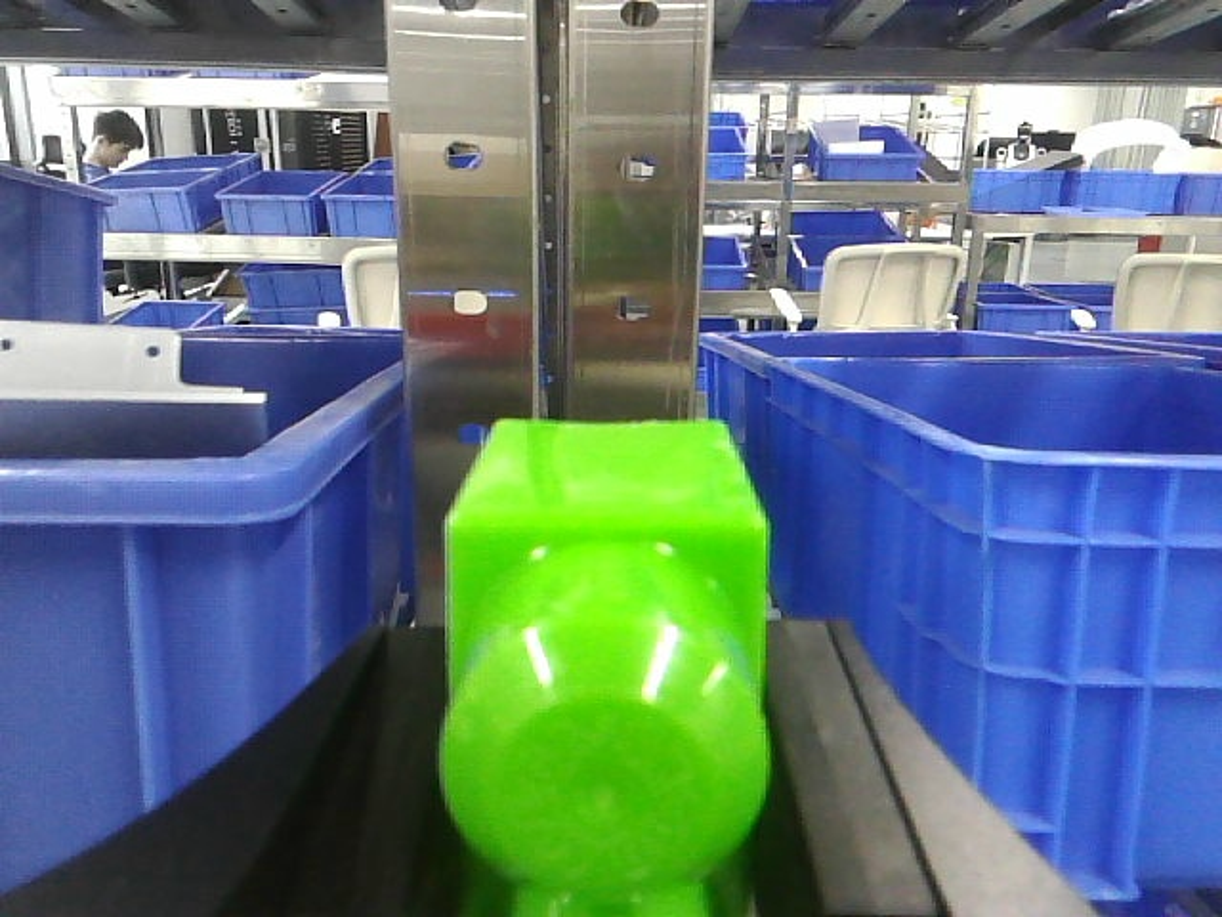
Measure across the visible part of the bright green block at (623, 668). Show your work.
Physical size ~ 3.0 cm
Opposite edges: (447, 668), (766, 668)
Apparent size = 766 - 447 = 319 px
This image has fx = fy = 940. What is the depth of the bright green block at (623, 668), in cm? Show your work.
Distance from the camera = focal length * physical size / apparent size = 940 * 3.0 / 319 = 8.8 cm
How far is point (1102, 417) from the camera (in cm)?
74.0
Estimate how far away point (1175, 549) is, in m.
0.309
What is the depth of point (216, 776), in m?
0.082
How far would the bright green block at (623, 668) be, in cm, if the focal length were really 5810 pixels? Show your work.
Distance from the camera = focal length * physical size / apparent size = 5810 * 3.0 / 319 = 54.6 cm
